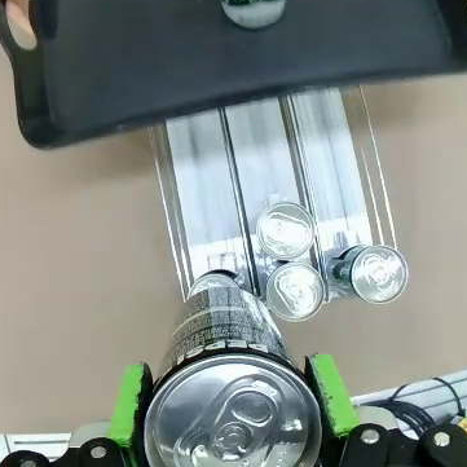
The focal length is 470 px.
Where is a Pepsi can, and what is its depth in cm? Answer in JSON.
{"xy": [232, 421], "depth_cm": 12.8}
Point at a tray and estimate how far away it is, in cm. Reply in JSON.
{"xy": [144, 31], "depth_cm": 38.9}
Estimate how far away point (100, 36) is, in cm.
39.4
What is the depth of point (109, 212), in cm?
56.5
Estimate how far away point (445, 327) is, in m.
0.515
